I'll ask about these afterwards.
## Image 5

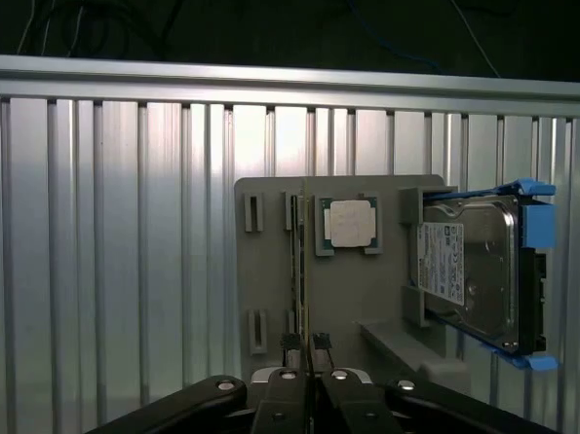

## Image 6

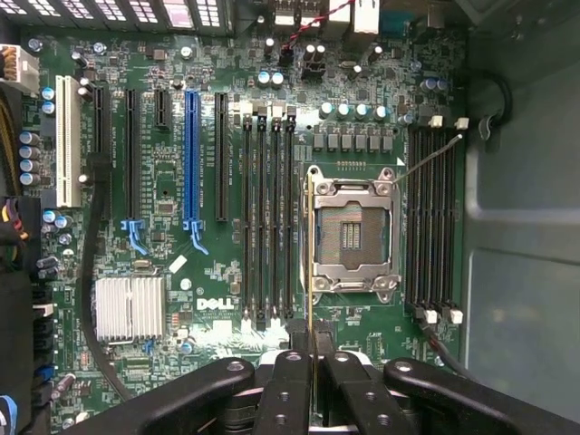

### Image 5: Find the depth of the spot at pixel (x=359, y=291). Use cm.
The spot at pixel (x=359, y=291) is at a depth of 37.1 centimetres.

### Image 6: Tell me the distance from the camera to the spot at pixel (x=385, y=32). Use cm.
The distance between the lens and the spot at pixel (x=385, y=32) is 26.4 centimetres.

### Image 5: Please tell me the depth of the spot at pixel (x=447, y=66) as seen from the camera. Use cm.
The image puts the spot at pixel (x=447, y=66) at a depth of 129.7 centimetres.

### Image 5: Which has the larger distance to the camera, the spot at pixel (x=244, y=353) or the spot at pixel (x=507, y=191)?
Comparing how far the spot at pixel (x=244, y=353) and the spot at pixel (x=507, y=191) are from the camera, the farther is the spot at pixel (x=244, y=353).

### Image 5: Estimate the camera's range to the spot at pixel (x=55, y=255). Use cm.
From the lens, the spot at pixel (x=55, y=255) is about 34.3 centimetres away.

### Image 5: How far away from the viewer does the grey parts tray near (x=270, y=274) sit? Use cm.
The z-distance from the camera to the grey parts tray near (x=270, y=274) is 35.9 centimetres.

